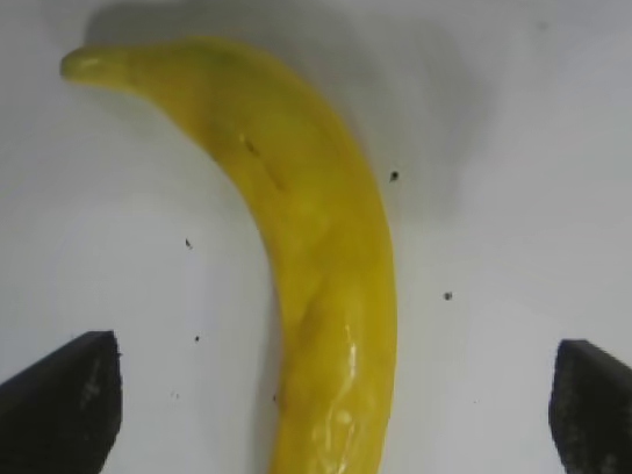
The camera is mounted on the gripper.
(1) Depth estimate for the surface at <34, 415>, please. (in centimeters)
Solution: About 9.1 cm
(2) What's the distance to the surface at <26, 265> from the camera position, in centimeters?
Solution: About 20.4 cm
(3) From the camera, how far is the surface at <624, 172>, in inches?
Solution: About 7.5 in
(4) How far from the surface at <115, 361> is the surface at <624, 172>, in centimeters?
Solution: About 16.3 cm
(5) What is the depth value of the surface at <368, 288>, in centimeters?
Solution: About 16.9 cm
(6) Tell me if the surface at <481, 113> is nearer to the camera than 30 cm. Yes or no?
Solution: Yes
